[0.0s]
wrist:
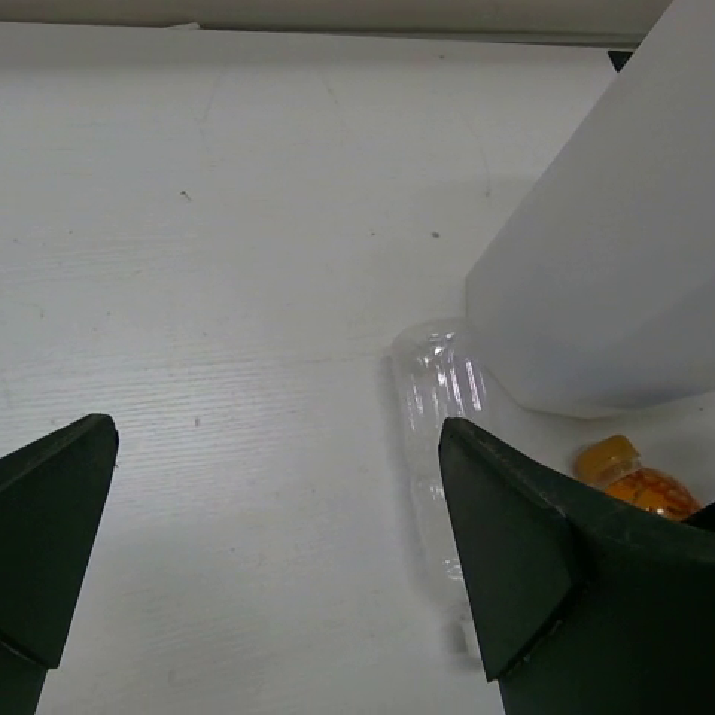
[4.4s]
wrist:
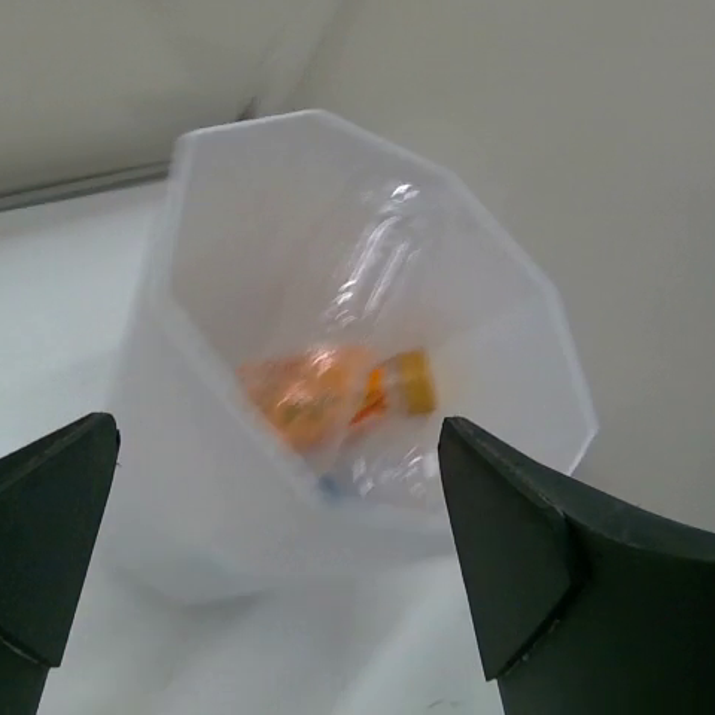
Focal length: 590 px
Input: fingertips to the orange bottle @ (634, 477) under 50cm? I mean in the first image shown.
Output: yes
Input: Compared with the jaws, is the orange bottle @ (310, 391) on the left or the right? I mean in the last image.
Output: right
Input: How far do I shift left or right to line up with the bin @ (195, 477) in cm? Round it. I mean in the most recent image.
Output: left: 4cm
